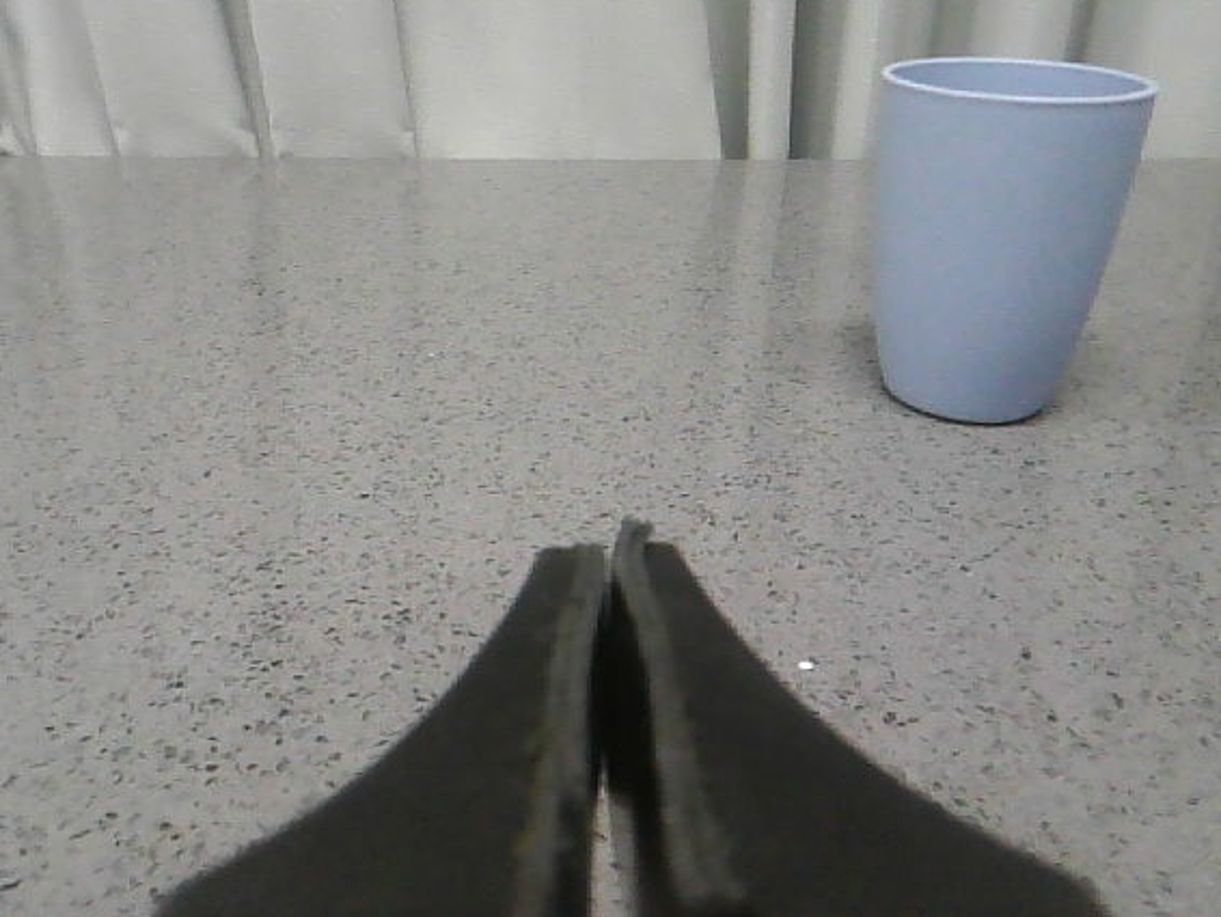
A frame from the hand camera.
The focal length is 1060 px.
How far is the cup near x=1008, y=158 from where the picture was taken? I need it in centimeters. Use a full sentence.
The range from the camera to the cup near x=1008, y=158 is 29.3cm.
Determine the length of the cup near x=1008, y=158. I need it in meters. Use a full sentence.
The overall length of the cup near x=1008, y=158 works out to 0.119m.
